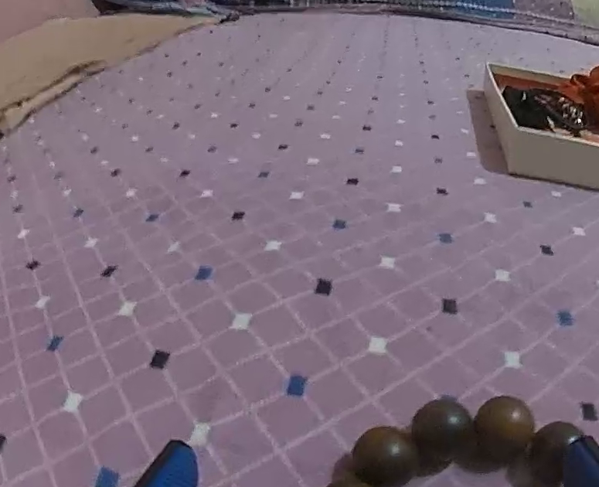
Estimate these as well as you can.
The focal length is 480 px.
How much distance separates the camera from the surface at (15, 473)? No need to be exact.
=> The surface at (15, 473) sits 0.13 m from the camera.
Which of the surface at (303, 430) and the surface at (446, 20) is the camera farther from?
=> Measured from the camera, the farther of the surface at (303, 430) and the surface at (446, 20) is the surface at (446, 20).
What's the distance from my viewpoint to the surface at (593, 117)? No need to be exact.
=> By my estimate, the surface at (593, 117) is 0.41 m from the camera.
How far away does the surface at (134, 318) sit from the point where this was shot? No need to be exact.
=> By my estimate, the surface at (134, 318) is 0.19 m from the camera.
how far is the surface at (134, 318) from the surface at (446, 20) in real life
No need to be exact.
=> The distance from the surface at (446, 20) to the surface at (134, 318) is 1.08 m.
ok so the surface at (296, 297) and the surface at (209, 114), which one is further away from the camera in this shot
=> In terms of distance to the camera, between the surface at (296, 297) and the surface at (209, 114) the larger belongs to the surface at (209, 114).
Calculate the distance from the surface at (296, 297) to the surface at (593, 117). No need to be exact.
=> The actual distance between the surface at (296, 297) and the surface at (593, 117) is close to 0.39 m.
